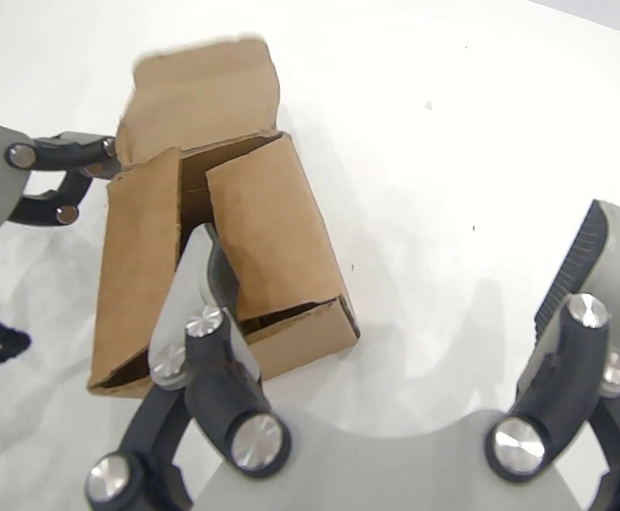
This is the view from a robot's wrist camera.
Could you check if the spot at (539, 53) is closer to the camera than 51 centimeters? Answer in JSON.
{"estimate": true}
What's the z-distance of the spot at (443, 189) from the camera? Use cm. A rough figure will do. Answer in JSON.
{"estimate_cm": 22}
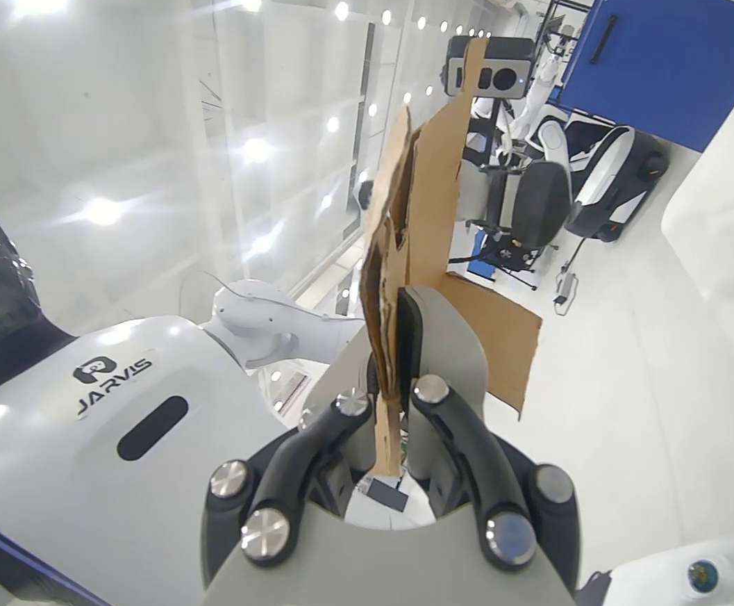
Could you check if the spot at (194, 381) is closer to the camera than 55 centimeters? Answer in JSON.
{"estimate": true}
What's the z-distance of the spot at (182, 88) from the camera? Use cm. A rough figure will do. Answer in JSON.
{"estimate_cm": 341}
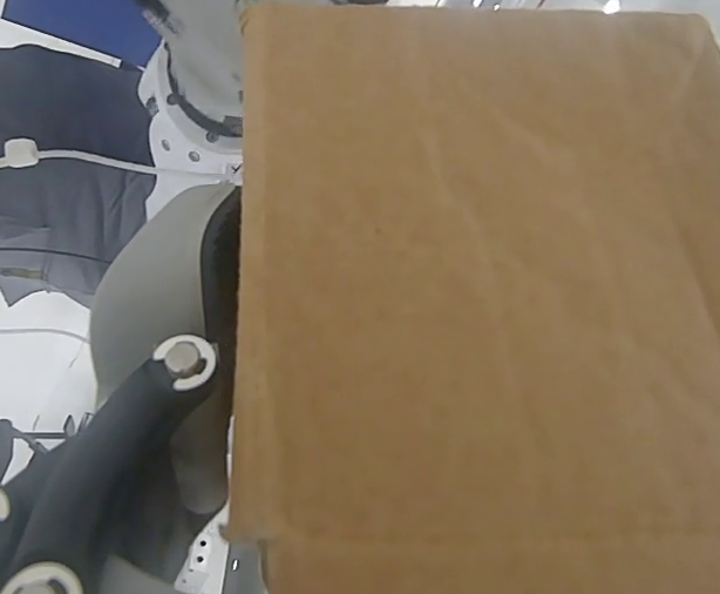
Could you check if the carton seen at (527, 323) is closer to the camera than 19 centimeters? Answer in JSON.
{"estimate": true}
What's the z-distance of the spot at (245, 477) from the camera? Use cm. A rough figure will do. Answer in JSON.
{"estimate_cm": 6}
